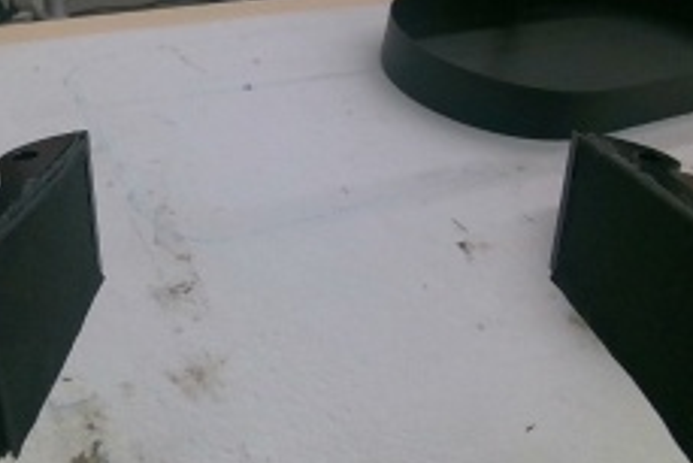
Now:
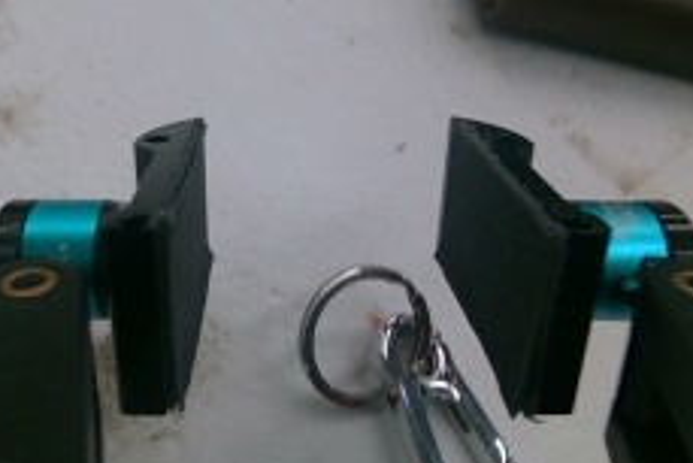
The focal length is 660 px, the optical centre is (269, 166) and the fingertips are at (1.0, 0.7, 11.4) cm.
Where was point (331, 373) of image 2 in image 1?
out of view
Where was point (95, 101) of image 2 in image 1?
[268, 367]
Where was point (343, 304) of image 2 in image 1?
out of view
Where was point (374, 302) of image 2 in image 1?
out of view
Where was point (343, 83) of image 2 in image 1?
[474, 363]
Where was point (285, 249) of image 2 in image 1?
out of view
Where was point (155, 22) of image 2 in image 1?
[315, 302]
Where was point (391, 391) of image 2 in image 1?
out of view
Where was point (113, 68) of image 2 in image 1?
[281, 339]
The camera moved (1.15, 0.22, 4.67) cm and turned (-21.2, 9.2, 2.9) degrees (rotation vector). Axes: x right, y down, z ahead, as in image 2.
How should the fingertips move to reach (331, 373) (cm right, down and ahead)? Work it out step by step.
Same point in image 1: out of view, so can't triangulate
Depth ≈ 14.4 cm
Right of the camera = (x - centre x) · depth / focal length = (331 - 269) · 14.4 / 660 = 1.4 cm
Down from the camera = (y - centre y) · depth / focal length = (373 - 166) · 14.4 / 660 = 4.5 cm
Offset = (right, down, depth) - fingertips = (1.4, 4.5, 14.4) - (1.0, 0.7, 11.4) = (0.4, 3.8, 3.0) cm
Between the fingers? no
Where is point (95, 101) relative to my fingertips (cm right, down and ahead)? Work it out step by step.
Same point in image 1: (268, 367)
Lens distortion: small
With the camera's turn undone = (268, 367) rotated by (21.2, -9.2, -2.9) degrees = (166, 120)
Parallax in x = 166 - 95 = 71 px
Pixels from centre = 166 - 269 = -103 px
Depth = (focal length · move right - pixels from centre · move ahead) / parallax = (660 · 1.15 - (-103) · 4.67) / 71 = (759 - (-481.01)) / 71 = 1240.01 / 71 = 17.5 cm
Right of the camera = (x - centre x) · depth / focal length = (95 - 269) · 17.5 / 660 = -4.6 cm
Down from the camera = (y - centre y) · depth / focal length = (101 - 166) · 17.5 / 660 = -1.7 cm
Offset = (right, down, depth) - fingertips = (-4.6, -1.7, 17.5) - (1.0, 0.7, 11.4) = (-5.6, -2.4, 6.1) cm
Between the fingers? no
